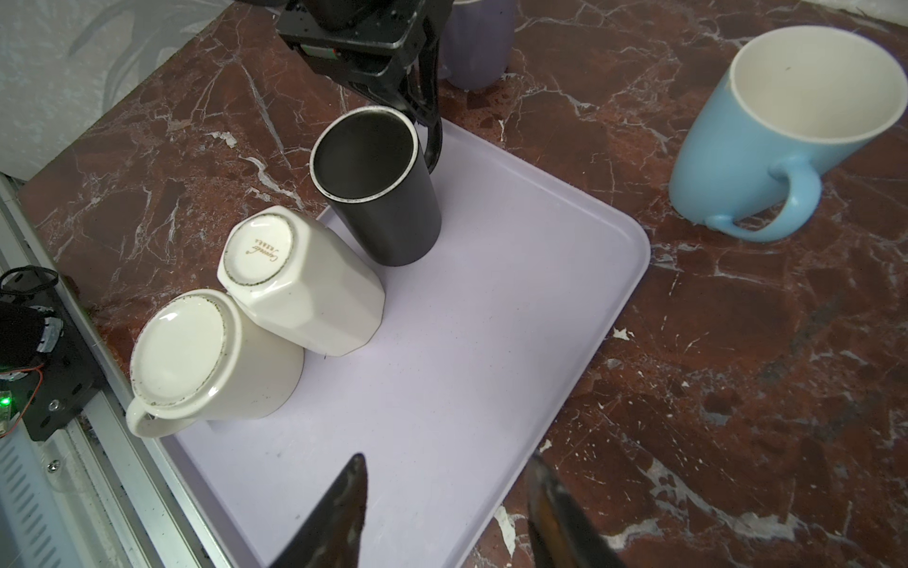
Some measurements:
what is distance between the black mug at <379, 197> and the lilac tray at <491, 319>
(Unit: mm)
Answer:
129
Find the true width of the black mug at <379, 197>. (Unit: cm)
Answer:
7.2
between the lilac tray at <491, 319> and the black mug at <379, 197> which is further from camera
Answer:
lilac tray
